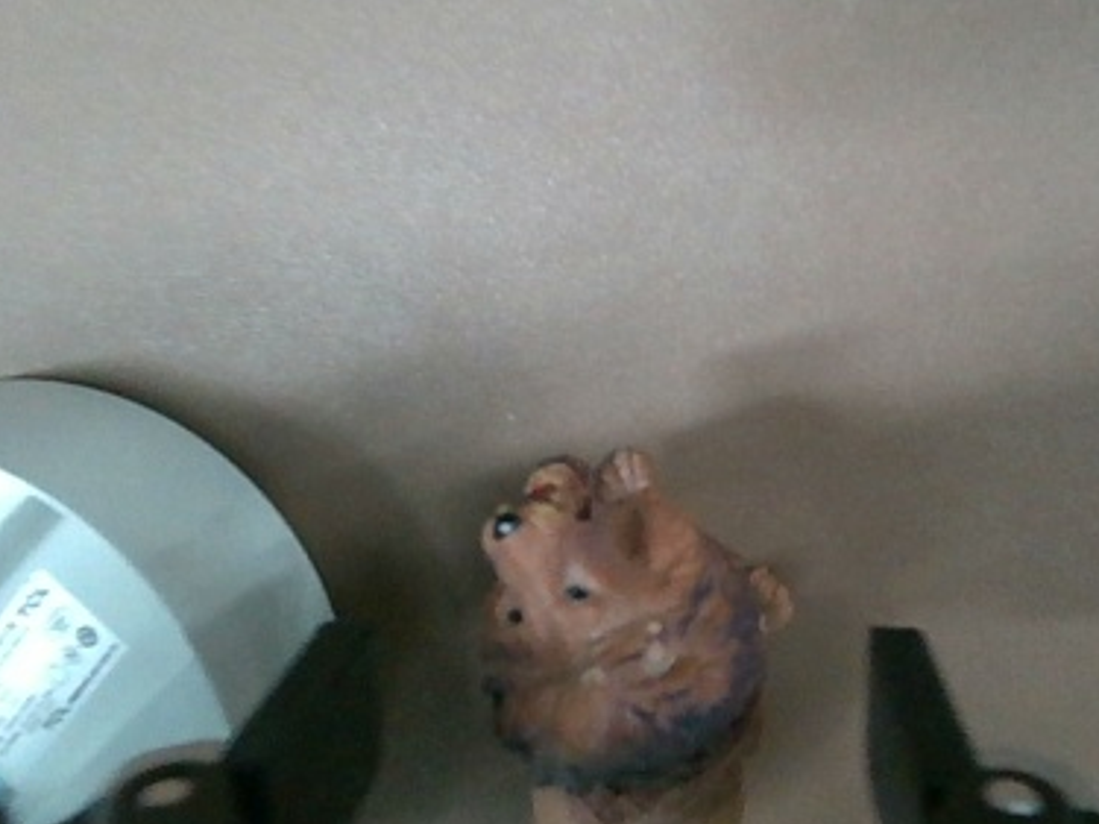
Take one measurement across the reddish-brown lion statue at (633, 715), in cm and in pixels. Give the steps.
Physical size ~ 3.2 cm
Edge pixels: (490, 715), (760, 715)
Apparent size = 760 - 490 = 270 px
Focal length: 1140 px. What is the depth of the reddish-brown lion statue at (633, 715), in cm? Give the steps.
Distance from the camera = focal length * physical size / apparent size = 1140 * 3.2 / 270 = 13.5 cm
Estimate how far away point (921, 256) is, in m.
0.182
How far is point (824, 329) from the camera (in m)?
0.186
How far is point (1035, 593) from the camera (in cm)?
18.8
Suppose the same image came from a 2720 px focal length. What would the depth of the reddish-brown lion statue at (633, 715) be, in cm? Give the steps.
Distance from the camera = focal length * physical size / apparent size = 2720 * 3.2 / 270 = 32.2 cm
